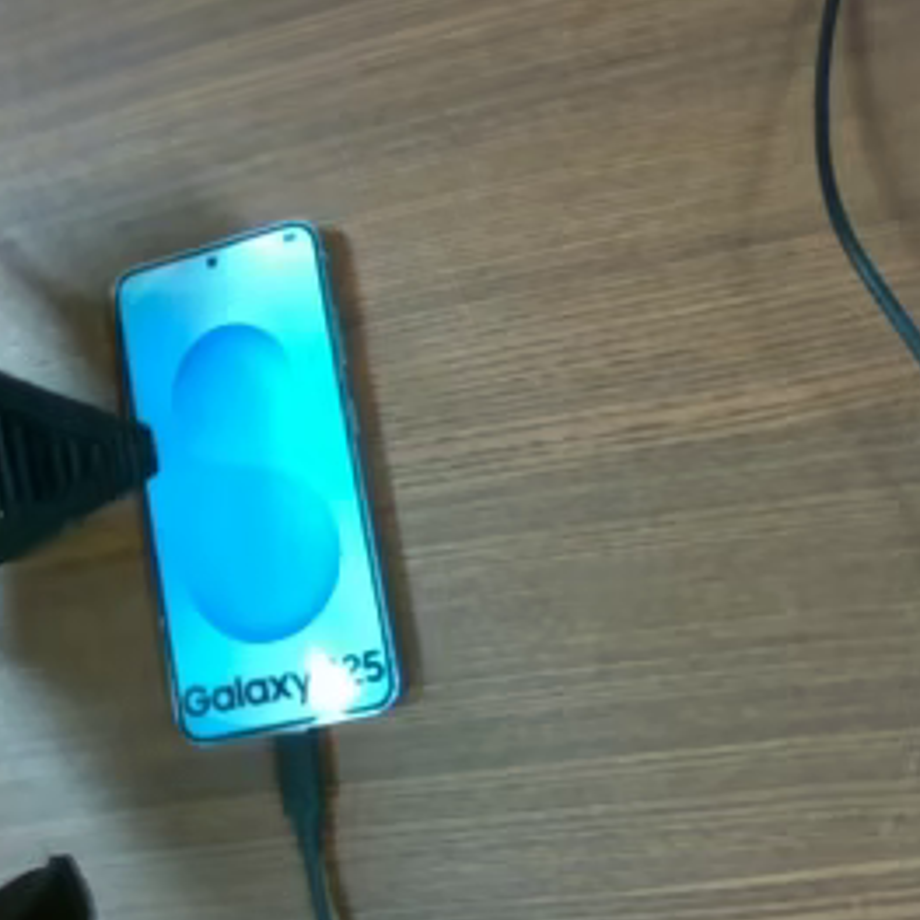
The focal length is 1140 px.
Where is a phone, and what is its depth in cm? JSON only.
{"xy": [232, 355], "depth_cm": 33.7}
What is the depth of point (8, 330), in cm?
36.4
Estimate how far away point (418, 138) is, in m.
0.341
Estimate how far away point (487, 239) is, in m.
0.333
